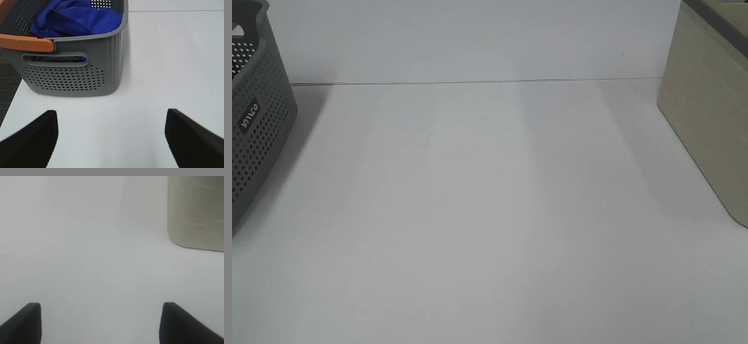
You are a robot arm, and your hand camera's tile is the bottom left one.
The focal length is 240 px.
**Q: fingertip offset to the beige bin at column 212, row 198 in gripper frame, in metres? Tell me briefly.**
Should be 0.141 m right, 0.033 m up and 0.202 m forward.

